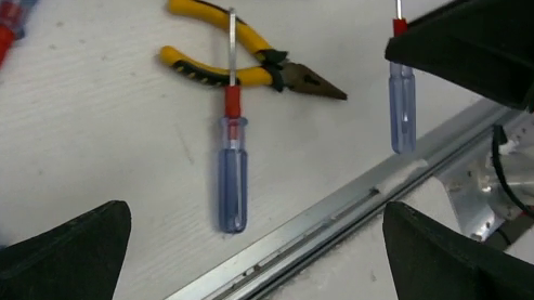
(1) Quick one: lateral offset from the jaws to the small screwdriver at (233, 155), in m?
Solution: 0.020 to the left
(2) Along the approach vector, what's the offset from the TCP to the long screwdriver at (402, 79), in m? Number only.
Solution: 0.116
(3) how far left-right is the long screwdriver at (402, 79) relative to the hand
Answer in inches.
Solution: 3.3 to the right
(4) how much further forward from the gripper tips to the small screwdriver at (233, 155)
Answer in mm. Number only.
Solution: 107
